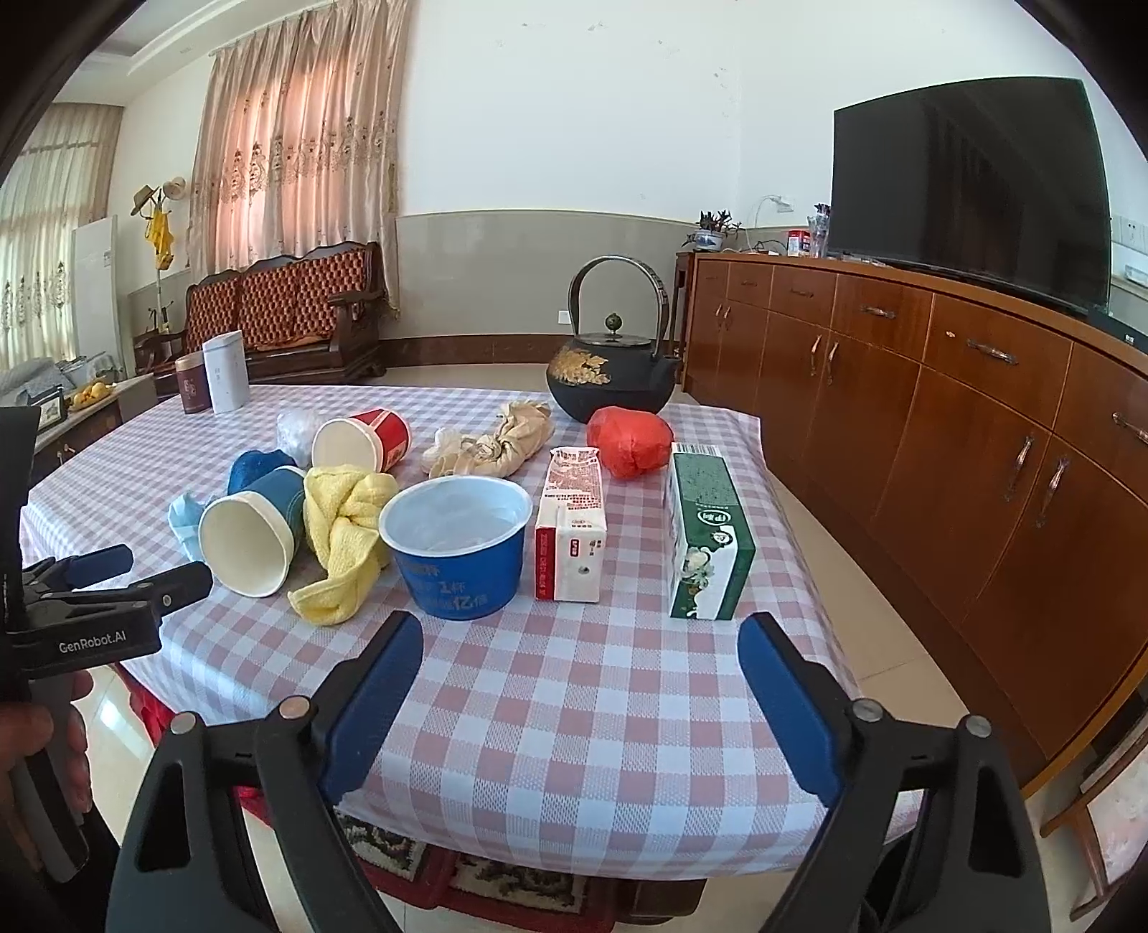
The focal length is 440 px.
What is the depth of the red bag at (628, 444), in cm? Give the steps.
Physical size ≈ 5.7 cm
Endpoints: (622, 479), (634, 410)
Size in the image = √((634 - 622)² + (479 - 410)²) = 70 px
Depth = focal length × physical size / size in the image = 440 × 5.7 / 70 = 35.8 cm
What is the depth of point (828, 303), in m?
1.041
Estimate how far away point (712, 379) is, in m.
1.926
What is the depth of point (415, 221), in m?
2.137
